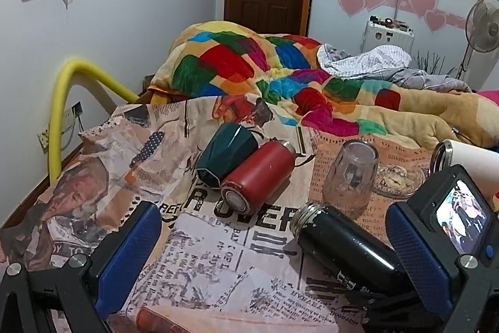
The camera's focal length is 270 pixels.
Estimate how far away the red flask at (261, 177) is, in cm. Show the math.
Real size ≈ 6.3 cm
Edges: (245, 159), (276, 193)
Size in pixels = √((276 - 245)² + (193 - 159)²) = 46 px
Depth = focal length · real size / size in pixels = 270 · 6.3 / 46 = 37.0 cm
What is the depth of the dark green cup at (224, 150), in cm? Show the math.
Real size ≈ 10.3 cm
Edges: (198, 177), (247, 128)
Size in pixels = √((247 - 198)² + (177 - 128)²) = 69 px
Depth = focal length · real size / size in pixels = 270 · 10.3 / 69 = 40.3 cm
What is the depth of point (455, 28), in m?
1.80
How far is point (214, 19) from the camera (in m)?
2.82
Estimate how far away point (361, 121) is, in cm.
74.2
